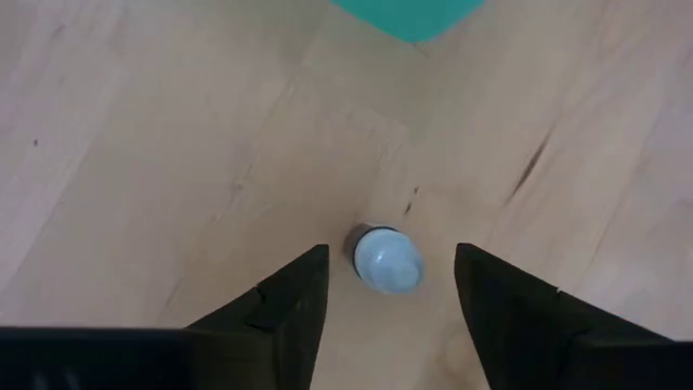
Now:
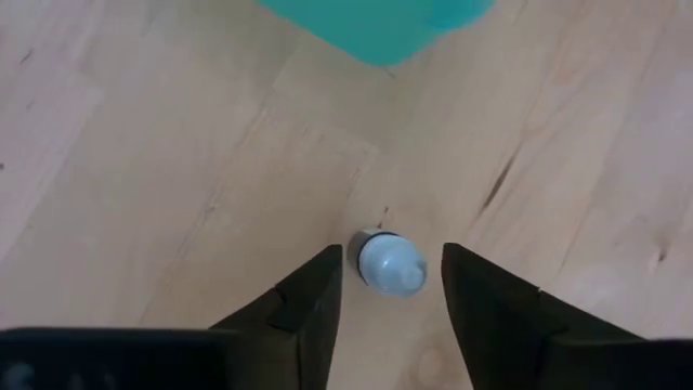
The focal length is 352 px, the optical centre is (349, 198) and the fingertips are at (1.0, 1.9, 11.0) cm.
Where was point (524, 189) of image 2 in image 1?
[557, 171]
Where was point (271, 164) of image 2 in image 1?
[297, 144]
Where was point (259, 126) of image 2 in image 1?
[285, 105]
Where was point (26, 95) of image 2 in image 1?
[56, 72]
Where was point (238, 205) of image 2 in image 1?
[263, 187]
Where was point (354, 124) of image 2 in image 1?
[382, 102]
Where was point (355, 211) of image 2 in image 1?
[382, 194]
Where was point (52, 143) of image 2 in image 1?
[80, 121]
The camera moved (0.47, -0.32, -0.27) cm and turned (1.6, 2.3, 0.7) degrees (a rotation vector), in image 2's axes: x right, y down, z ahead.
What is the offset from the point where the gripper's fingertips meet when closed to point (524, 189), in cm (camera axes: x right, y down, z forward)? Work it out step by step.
Match in image 1: (557, 171)
Lens distortion: small
Corrected for the turn = (557, 171) rotated by (-1.6, -2.3, -0.7) degrees = (538, 179)
Parallax in x = 538 - 524 = 14 px
Pixels from centre = 538 - 349 = 189 px
Depth = (focal length * move right - pixels from centre * move ahead) / parallax = (352 * 0.47 - 189 * (-0.27)) / 14 = (165.44 - (-51.03)) / 14 = 216.47 / 14 = 15.5 cm
Right of the camera = (x - centre x) * depth / focal length = (524 - 349) * 15.5 / 352 = 7.7 cm
Down from the camera = (y - centre y) * depth / focal length = (189 - 198) * 15.5 / 352 = -0.4 cm
Offset = (right, down, depth) - fingertips = (7.7, -0.4, 15.5) - (1.0, 1.9, 11.0) = (6.7, -2.3, 4.5) cm
If I closed now, would that point be between the fingertips? no
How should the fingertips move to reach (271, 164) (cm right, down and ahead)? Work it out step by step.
Match in image 1: (297, 144)
Lens distortion: small
Corrected for the turn = (297, 144) rotated by (-1.6, -2.3, -0.7) degrees = (282, 154)
Parallax in x = 282 - 271 = 11 px
Pixels from centre = 282 - 349 = -67 px
Depth = (focal length * move right - pixels from centre * move ahead) / parallax = (352 * 0.47 - (-67) * (-0.27)) / 11 = (165.44 - 18.09) / 11 = 147.35 / 11 = 13.4 cm
Right of the camera = (x - centre x) * depth / focal length = (271 - 349) * 13.4 / 352 = -3.0 cm
Down from the camera = (y - centre y) * depth / focal length = (164 - 198) * 13.4 / 352 = -1.3 cm
Offset = (right, down, depth) - fingertips = (-3.0, -1.3, 13.4) - (1.0, 1.9, 11.0) = (-4.0, -3.2, 2.4) cm
If I closed now, would that point be between the fingertips? no
